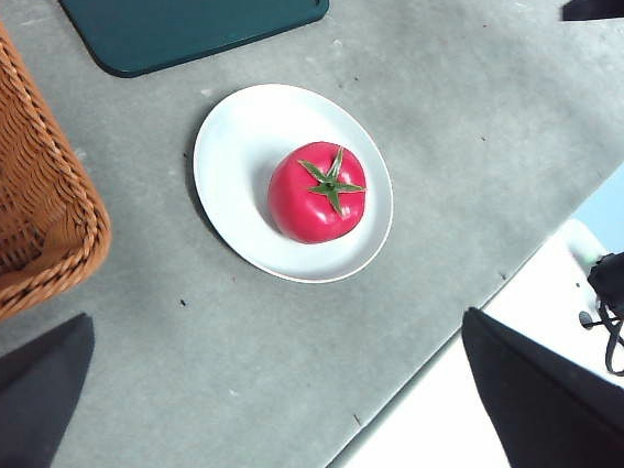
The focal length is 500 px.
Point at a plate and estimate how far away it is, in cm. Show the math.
Pixel: (233, 160)
Edge pixels: (215, 107), (370, 261)
Apparent size = sqrt((370 - 215)^2 + (261 - 107)^2) = 218 px
True size ≈ 18.9 cm
Distance from the camera = focal length * true size / apparent size = 500 * 18.9 / 218 = 43.3 cm
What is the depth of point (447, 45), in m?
0.62
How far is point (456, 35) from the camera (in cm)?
63.3
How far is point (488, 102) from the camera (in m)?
0.60
